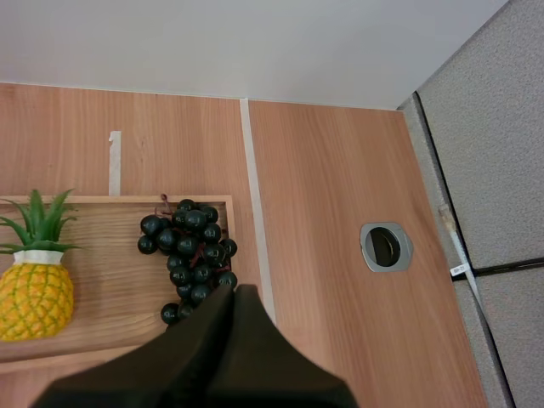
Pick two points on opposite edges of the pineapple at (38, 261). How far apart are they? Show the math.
Physical size: about 12.2 cm
Endpoints: (38, 192), (38, 337)
Size in pixels = 337 - 192 = 145 px
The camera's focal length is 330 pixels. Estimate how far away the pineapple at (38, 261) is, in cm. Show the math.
Depth = focal length * physical size / size in pixels = 330 * 12.2 / 145 = 27.8 cm
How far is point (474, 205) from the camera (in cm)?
42.8
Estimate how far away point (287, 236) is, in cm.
41.7
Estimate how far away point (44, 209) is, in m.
0.326
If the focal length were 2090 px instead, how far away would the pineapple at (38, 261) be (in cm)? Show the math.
Depth = focal length * physical size / size in pixels = 2090 * 12.2 / 145 = 175.8 cm
